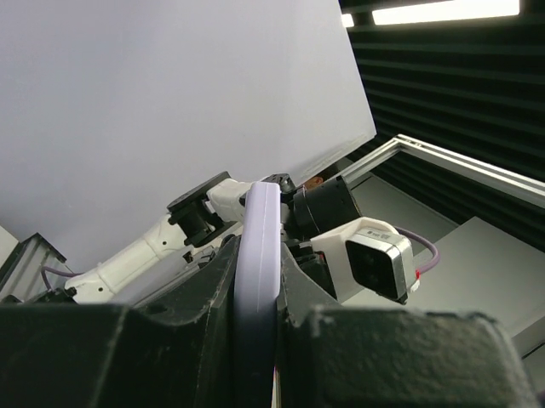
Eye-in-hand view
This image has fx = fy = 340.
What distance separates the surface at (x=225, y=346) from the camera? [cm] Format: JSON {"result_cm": 8.4}
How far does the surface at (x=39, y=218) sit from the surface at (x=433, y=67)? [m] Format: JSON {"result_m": 2.537}
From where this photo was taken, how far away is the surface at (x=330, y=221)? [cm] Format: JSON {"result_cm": 29.6}
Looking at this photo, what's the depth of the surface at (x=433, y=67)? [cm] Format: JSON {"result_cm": 235.4}
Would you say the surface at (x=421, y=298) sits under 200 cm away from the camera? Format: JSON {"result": false}
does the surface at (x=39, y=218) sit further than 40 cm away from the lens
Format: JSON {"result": true}
